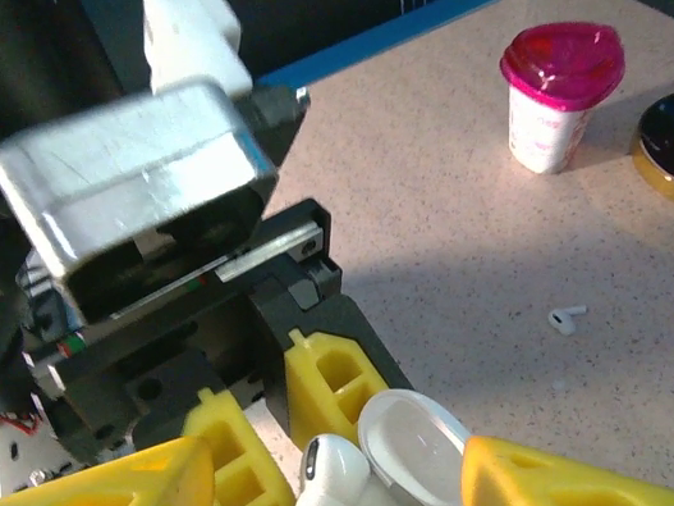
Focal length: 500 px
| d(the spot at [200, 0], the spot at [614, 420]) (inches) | 14.4 |
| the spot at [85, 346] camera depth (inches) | 4.9 |
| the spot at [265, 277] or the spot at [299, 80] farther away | spot at [299, 80] |
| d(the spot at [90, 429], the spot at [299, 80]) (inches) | 23.4 |
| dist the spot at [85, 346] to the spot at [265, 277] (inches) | 2.0 |
